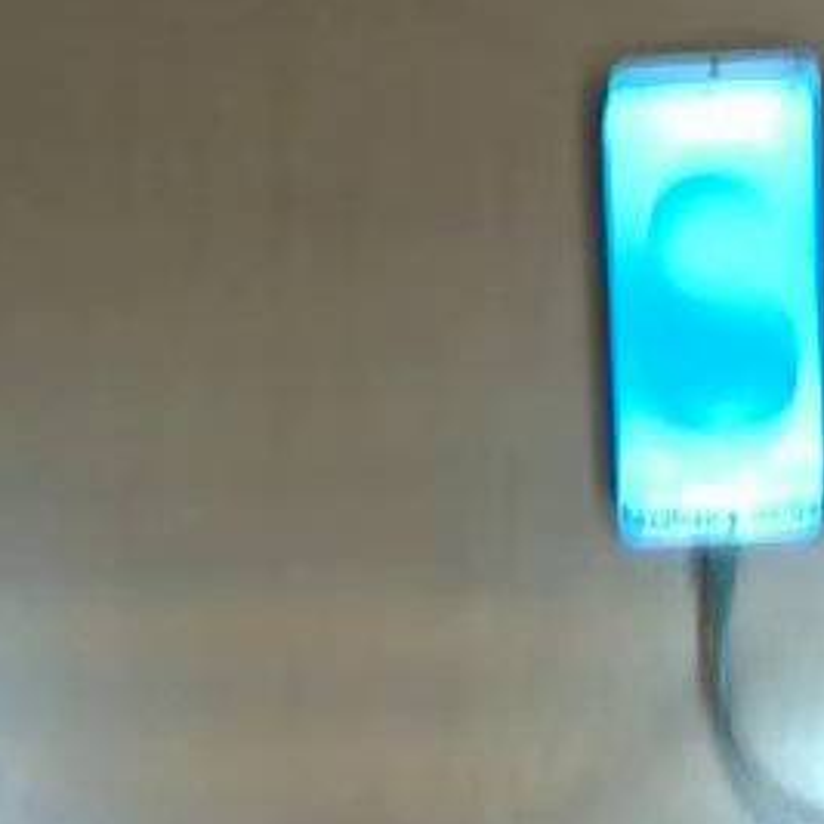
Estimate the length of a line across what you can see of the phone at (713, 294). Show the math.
True size ≈ 17.2 cm
Opposite edges: (709, 55), (719, 545)
Size in pixels = sqrt((719 - 709)^2 + (545 - 55)^2) = 490 px
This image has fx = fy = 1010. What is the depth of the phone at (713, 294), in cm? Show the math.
Distance from the camera = focal length * true size / size in pixels = 1010 * 17.2 / 490 = 35.5 cm
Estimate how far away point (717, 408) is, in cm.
34.8
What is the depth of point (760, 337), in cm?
34.6
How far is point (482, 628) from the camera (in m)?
0.362
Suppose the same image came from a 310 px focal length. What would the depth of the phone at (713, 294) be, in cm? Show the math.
Distance from the camera = focal length * true size / size in pixels = 310 * 17.2 / 490 = 10.9 cm
